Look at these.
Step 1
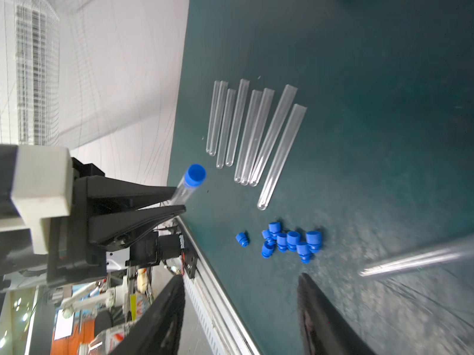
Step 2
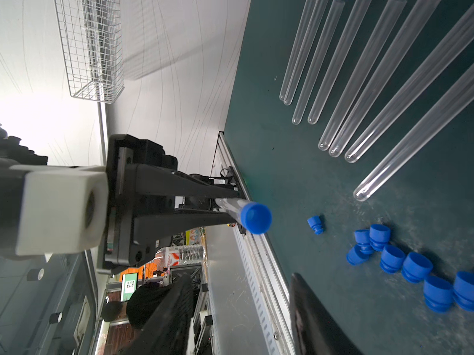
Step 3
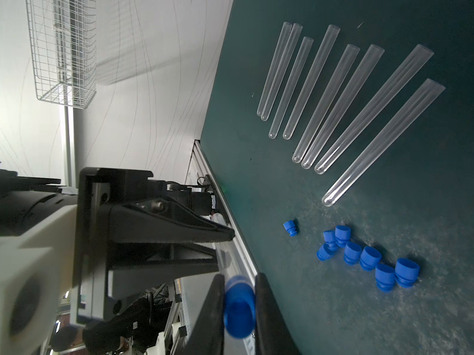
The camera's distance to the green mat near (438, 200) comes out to 17 cm.
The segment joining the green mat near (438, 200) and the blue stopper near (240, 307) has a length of 19 cm.
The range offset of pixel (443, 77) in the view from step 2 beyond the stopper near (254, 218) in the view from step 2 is 5 cm.
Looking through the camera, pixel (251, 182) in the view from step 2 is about 48 cm away.
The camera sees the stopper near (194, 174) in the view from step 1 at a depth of 15 cm.
